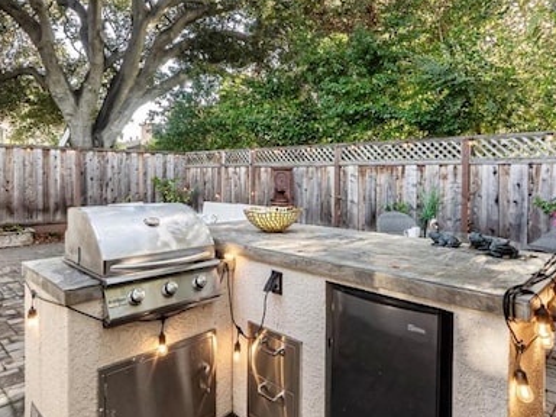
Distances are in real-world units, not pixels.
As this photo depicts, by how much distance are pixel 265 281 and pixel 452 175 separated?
14.5 feet

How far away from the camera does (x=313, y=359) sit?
2024 mm

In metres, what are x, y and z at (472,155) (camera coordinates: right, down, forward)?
(2.66, -0.75, 5.63)

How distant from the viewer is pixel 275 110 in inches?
335

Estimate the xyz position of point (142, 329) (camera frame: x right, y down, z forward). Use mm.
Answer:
(-684, 599, 1996)

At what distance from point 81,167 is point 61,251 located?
2.14 metres

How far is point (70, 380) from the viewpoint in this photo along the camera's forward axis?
69.6 inches

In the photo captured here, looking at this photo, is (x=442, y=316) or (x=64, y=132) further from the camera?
(x=64, y=132)

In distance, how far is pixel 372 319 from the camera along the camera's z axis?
1.74 m

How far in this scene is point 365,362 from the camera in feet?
5.83

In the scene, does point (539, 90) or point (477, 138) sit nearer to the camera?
point (477, 138)

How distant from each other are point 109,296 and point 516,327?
161cm

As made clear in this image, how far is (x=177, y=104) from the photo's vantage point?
35.7 feet

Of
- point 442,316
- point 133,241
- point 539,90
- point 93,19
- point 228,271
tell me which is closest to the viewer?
point 442,316

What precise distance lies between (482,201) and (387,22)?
162 inches

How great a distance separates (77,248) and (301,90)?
7.33m

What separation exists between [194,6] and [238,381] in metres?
9.40

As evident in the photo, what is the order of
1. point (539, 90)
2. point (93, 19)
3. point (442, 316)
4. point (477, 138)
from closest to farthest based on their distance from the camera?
point (442, 316)
point (477, 138)
point (539, 90)
point (93, 19)

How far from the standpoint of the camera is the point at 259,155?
797 centimetres

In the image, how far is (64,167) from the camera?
776 cm

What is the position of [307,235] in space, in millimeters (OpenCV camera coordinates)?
(184, 166, 2635)

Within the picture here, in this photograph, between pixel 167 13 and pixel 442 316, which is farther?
pixel 167 13

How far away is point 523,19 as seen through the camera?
6.90 metres
